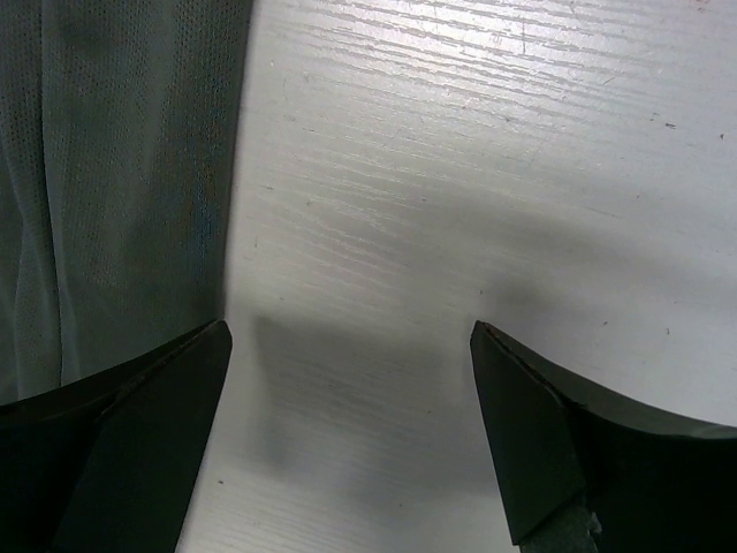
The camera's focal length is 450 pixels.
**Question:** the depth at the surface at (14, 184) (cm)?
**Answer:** 16cm

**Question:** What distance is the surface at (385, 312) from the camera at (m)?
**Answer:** 0.16m

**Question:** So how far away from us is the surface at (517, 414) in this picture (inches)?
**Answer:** 4in

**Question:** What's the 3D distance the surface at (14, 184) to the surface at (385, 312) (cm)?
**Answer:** 14cm

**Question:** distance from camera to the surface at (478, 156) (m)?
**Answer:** 0.14m

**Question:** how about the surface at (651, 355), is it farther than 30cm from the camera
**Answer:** no

